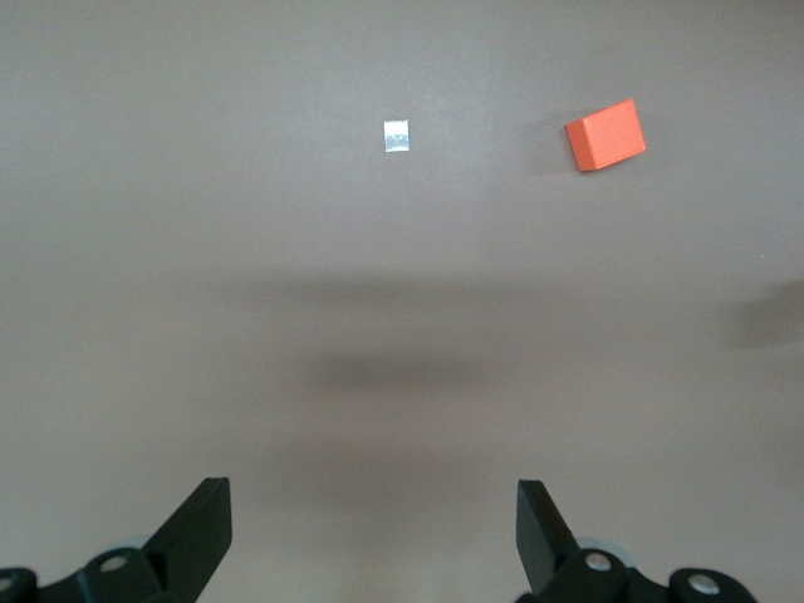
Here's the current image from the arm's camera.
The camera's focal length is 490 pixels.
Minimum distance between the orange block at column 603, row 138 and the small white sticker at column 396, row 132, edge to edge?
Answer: 155 mm
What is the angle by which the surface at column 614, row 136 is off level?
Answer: 1°
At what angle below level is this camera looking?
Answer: 78°
